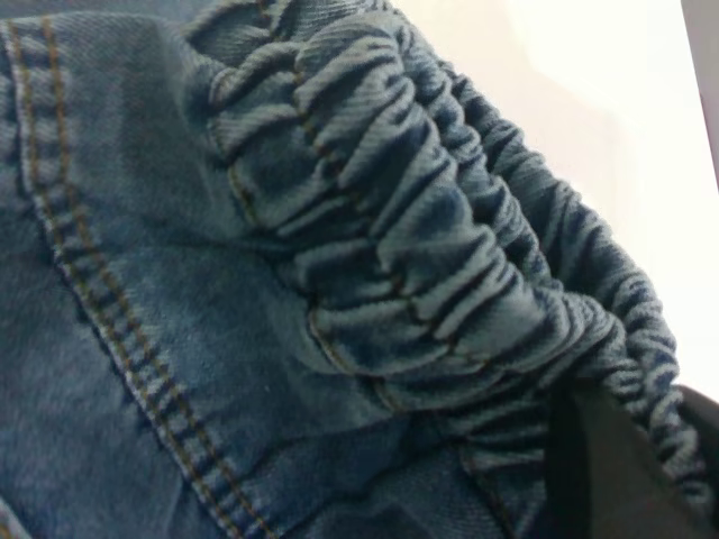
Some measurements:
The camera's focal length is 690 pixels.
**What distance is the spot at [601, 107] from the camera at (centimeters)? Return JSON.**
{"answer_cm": 42.4}

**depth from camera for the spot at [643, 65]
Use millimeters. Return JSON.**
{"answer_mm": 476}

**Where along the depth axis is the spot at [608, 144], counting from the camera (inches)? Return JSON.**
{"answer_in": 16.7}

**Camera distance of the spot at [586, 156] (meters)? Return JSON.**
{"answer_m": 0.403}

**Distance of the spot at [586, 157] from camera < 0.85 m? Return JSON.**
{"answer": true}

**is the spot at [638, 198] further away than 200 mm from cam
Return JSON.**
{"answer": true}

